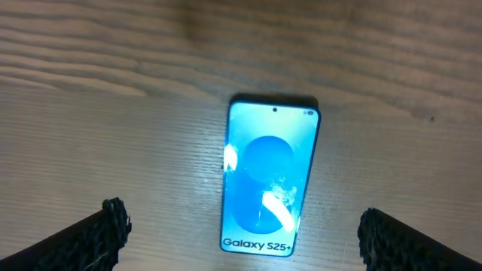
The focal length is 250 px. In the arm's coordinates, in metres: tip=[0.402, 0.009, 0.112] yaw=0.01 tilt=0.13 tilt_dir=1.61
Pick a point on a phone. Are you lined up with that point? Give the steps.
Phone: at (272, 130)
Where the gripper would land: (242, 131)
Gap right in the picture ≈ 0.025 m
Gap up in the picture ≈ 0.002 m
Picture right, in the arm's axes = (cos(yaw), sin(yaw)) = (cos(0.01), sin(0.01)) = (1.000, 0.010)
Picture up, in the arm's axes = (-sin(yaw), cos(yaw)) = (-0.010, 1.000)
Move = gap right × picture right + gap up × picture up = 0.025 × (1.000, 0.010) + 0.002 × (-0.010, 1.000) = (0.025, 0.002) m
New position = tip + move = (0.402, 0.009) + (0.025, 0.002) = (0.427, 0.011) m
Length of the move = √(0.025² + 0.002²) = 0.025 m
Lined up (within 0.02 m)? 0.025 ≥ 0.02, so no
